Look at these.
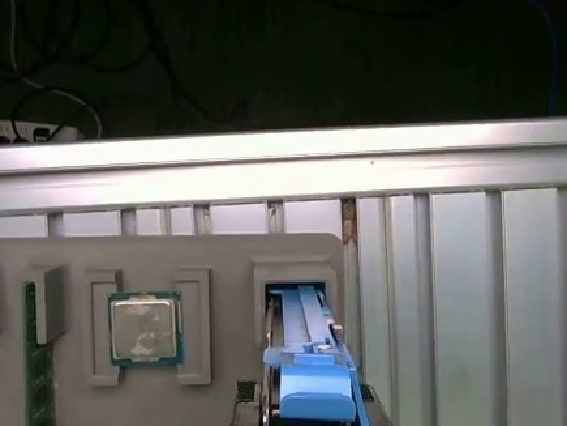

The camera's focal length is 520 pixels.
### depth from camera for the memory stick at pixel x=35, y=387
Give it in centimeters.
around 25.7 centimetres

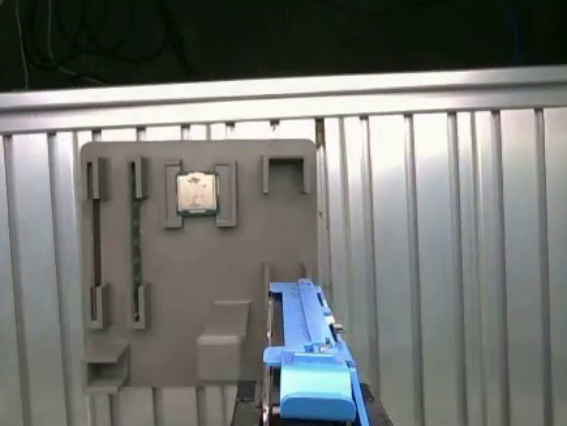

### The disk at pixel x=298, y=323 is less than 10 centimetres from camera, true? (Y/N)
N

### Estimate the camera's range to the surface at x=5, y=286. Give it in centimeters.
around 46.3 centimetres

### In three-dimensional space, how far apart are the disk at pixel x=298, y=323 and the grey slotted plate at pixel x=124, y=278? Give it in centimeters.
around 30.8 centimetres

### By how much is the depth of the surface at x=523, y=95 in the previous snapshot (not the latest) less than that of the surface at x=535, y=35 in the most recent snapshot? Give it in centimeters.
17.5 centimetres

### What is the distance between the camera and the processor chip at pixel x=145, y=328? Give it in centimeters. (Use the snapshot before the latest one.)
around 26.2 centimetres

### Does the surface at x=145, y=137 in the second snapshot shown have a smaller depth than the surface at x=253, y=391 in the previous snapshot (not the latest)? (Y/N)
N

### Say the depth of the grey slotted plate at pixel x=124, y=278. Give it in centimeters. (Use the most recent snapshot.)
around 45.1 centimetres

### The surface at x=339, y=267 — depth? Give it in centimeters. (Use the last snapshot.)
around 47.0 centimetres

